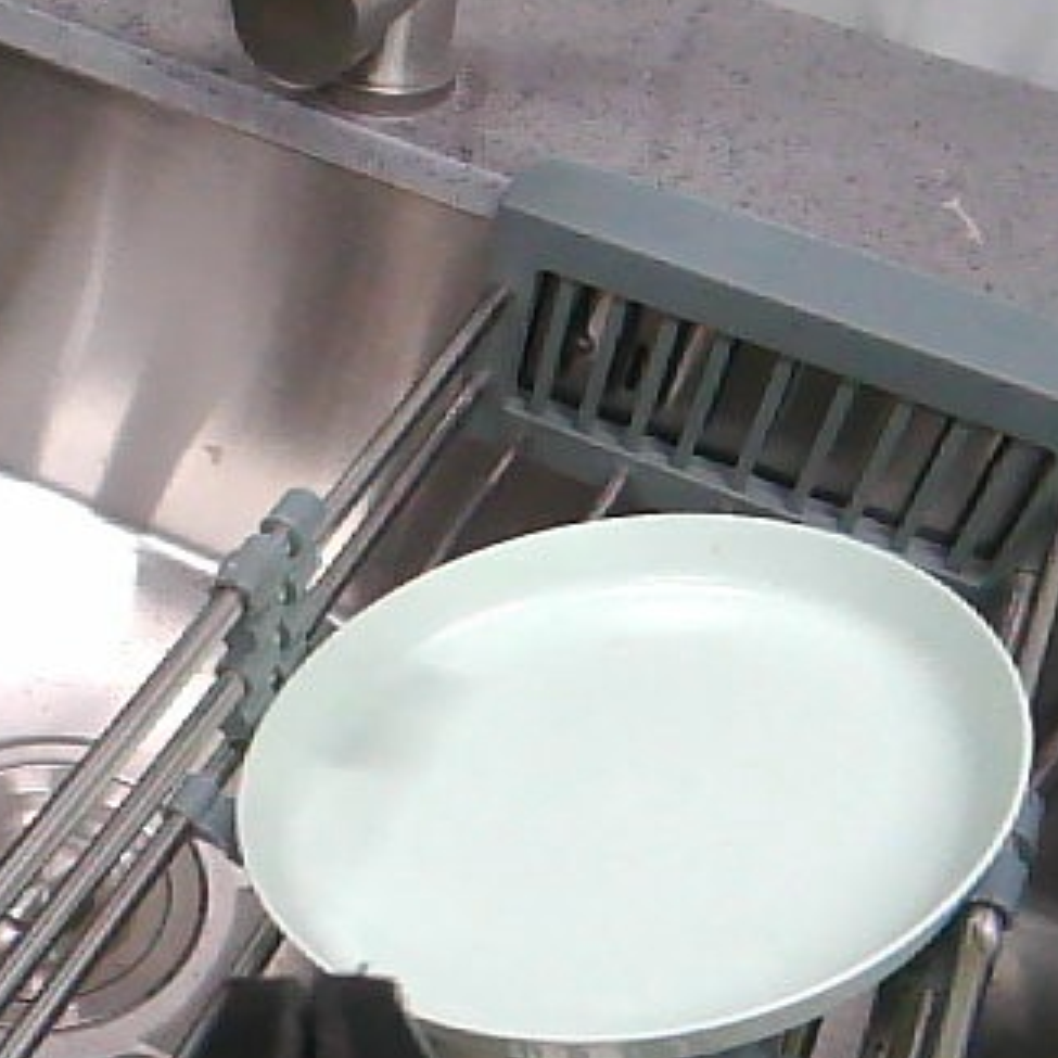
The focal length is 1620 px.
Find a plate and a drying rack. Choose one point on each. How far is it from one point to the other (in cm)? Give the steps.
Plate: at (646, 782), depth ≈ 39.7 cm
Drying rack: at (682, 353), depth ≈ 49.2 cm
Gap across the image ≈ 13.0 cm
Depth gap = 49.2 − 39.7 = 9.5 cm
Straight-line distance = √(gap across the image² + depth gap²) = √(13.0² + 9.5²) = 16.1 cm
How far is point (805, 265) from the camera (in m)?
0.473
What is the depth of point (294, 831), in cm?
40.0
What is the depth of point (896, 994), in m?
0.343
